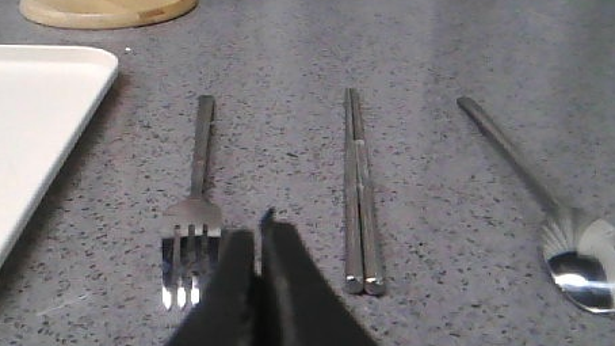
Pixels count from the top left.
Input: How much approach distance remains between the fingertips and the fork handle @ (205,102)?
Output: 27.2 centimetres along the approach axis.
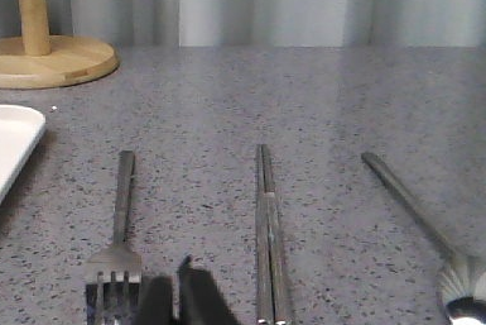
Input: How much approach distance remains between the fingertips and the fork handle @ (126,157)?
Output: 27.1 centimetres along the approach axis.
